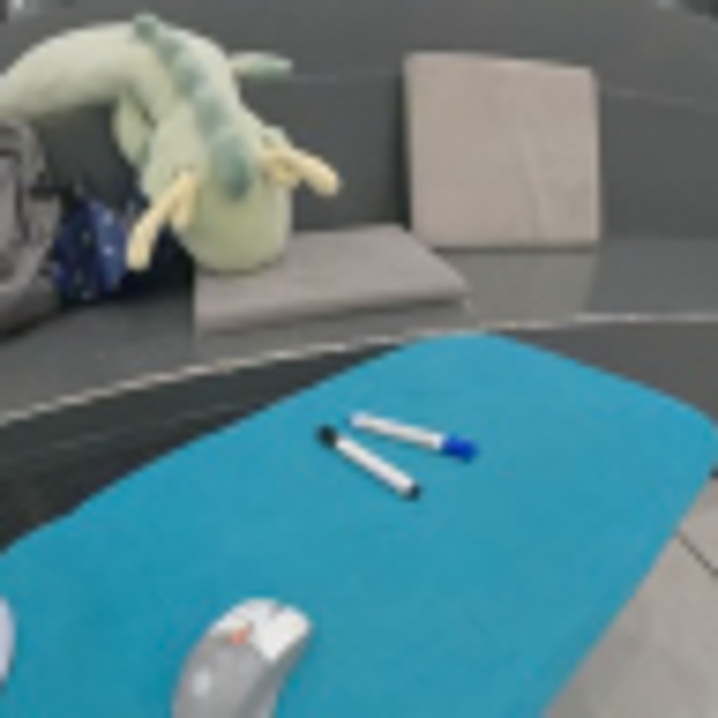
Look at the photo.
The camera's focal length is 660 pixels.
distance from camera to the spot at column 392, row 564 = 20.5 inches
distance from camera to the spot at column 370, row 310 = 43.0 inches
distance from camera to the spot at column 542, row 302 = 44.6 inches
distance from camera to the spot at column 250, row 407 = 37.8 inches
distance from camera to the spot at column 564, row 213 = 59.2 inches
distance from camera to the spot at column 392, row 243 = 53.8 inches
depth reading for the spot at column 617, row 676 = 34.6 inches
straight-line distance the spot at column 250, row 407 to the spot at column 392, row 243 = 21.9 inches
